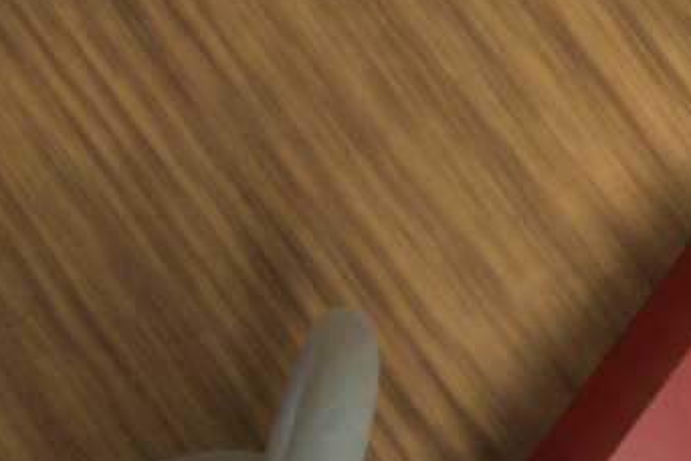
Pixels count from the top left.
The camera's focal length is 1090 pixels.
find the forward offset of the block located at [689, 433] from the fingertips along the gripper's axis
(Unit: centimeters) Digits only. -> 6.2
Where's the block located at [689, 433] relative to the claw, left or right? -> right
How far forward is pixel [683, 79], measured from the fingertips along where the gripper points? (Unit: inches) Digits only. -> 4.7
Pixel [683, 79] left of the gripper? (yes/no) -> no
